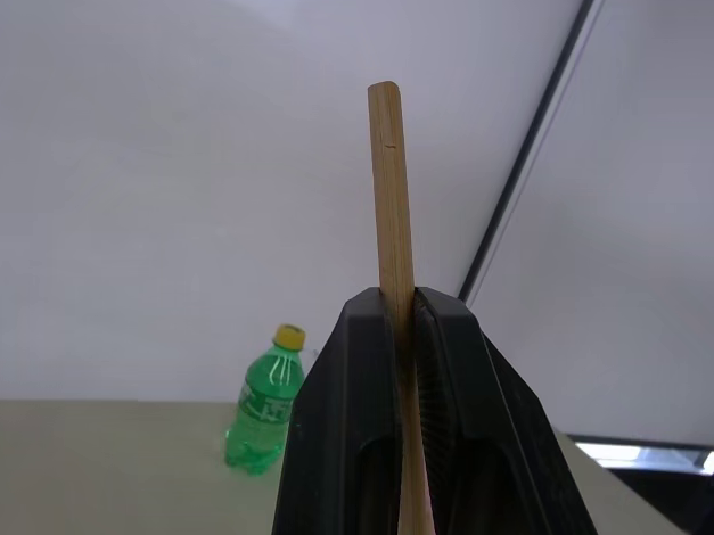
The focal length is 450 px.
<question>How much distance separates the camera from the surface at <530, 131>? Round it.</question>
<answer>28 in</answer>
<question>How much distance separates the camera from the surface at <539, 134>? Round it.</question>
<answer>28 in</answer>
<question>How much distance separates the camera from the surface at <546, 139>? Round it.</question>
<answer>28 in</answer>
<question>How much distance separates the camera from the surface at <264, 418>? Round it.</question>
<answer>18 in</answer>
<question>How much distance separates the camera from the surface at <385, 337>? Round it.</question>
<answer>3 in</answer>
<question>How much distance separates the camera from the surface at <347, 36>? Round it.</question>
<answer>21 in</answer>
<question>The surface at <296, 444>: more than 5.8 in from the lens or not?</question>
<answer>no</answer>
